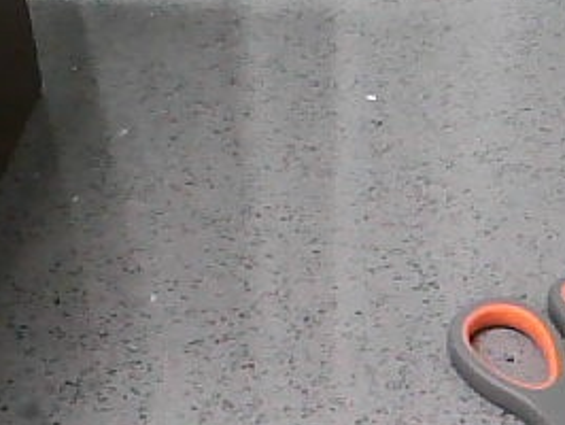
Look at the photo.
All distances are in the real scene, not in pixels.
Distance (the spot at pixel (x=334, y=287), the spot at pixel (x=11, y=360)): 4.7 in
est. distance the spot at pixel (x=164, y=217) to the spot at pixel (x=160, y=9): 7.2 in
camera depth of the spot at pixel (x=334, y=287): 15.8 in
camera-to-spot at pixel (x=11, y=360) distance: 14.8 in
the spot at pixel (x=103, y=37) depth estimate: 21.8 in
